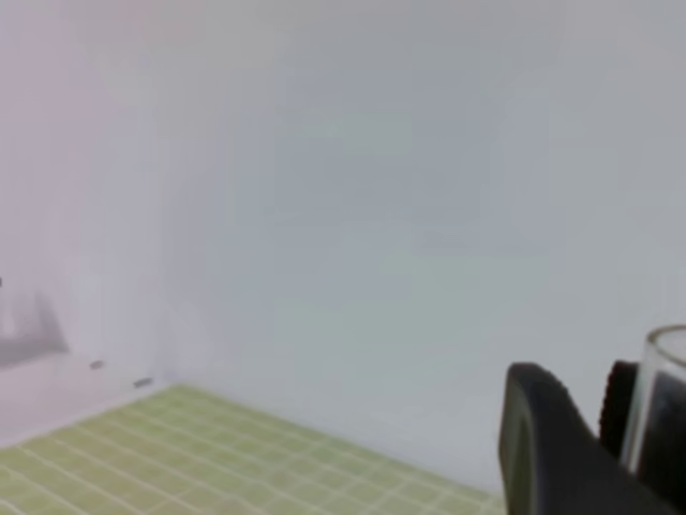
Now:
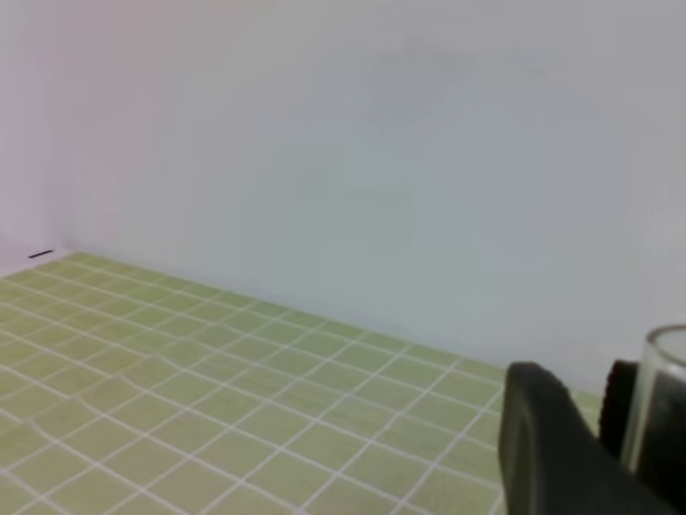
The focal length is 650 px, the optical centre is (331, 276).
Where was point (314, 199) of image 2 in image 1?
[382, 365]
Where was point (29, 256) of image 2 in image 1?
[134, 384]
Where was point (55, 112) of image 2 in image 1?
[176, 277]
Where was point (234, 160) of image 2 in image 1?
[320, 330]
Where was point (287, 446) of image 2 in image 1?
out of view
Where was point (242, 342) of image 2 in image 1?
[324, 475]
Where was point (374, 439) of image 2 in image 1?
out of view
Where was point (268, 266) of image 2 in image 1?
[341, 412]
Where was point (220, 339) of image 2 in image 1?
[306, 471]
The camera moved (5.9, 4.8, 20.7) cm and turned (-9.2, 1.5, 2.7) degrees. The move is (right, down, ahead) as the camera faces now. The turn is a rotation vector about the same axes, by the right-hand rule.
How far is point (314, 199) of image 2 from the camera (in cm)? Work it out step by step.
In image 1: (382, 365)
Lens distortion: small
With the camera's turn undone = (382, 365) rotated by (9.2, -1.5, -2.7) degrees = (366, 258)
Disparity in y = 258 − 199 = 59 px
Pixels from centre = 258 − 276 = -18 px
Depth = (focal length × move down − pixels from centre × move ahead) / disparity = (650 × 4.8 − (-18) × 20.7) / 59 = (3120 − (-372.6)) / 59 = 3492.6 / 59 = 59.2 cm
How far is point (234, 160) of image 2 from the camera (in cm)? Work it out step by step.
In image 1: (320, 330)
Lens distortion: small
With the camera's turn undone = (320, 330) rotated by (9.2, -1.5, -2.7) degrees = (303, 226)
Disparity in x = 303 − 234 = 69 px
Pixels from centre = 303 − 331 = -28 px
Depth = (focal length × move right − pixels from centre × move ahead) / disparity = (650 × 5.9 − (-28) × 20.7) / 69 = (3835 − (-579.6)) / 69 = 4414.6 / 69 = 64.0 cm
